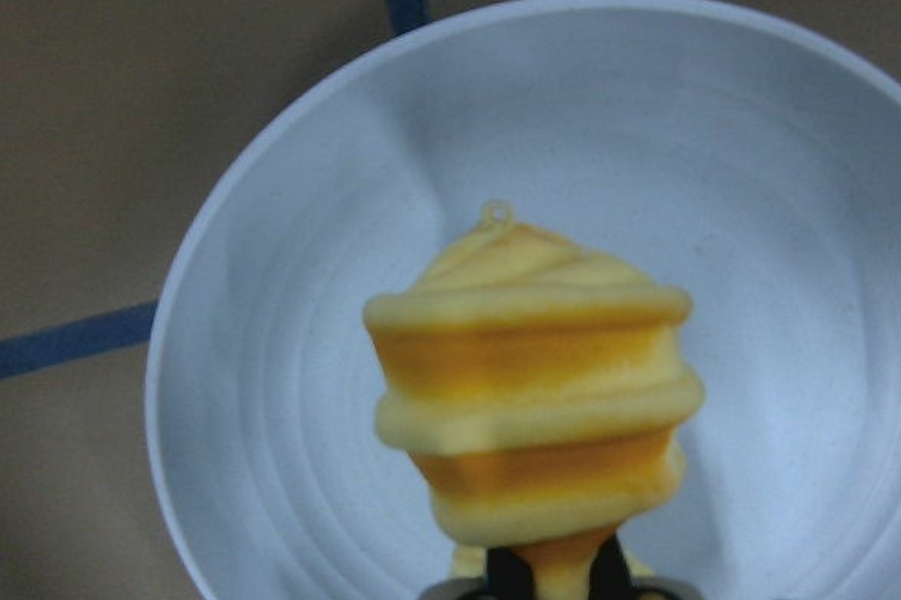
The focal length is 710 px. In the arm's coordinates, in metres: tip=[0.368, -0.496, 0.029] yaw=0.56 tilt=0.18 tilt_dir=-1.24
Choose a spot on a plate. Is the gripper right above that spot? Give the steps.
Plate: at (703, 141)
Going straight down, the gripper lands at: (544, 476)
Error right in the image: about 0.035 m
Error up in the image: about 0.089 m
Image right, in the arm's axes = (cos(yaw), sin(yaw)) = (cos(0.56), sin(0.56)) = (0.847, 0.531)
Image up, in the arm's axes = (-sin(yaw), cos(yaw)) = (-0.531, 0.847)
Move = error right * image right + error up * image up = 0.035 * (0.847, 0.531) + 0.089 * (-0.531, 0.847) = (-0.018, 0.094) m
Target = tip + move = (0.368, -0.496) + (-0.018, 0.094) = (0.350, -0.402) m
Distance to move = sqrt((-0.018)^2 + 0.094^2) = 0.096 m
Lined up (within 0.02 m)? 0.096 >= 0.02, so no
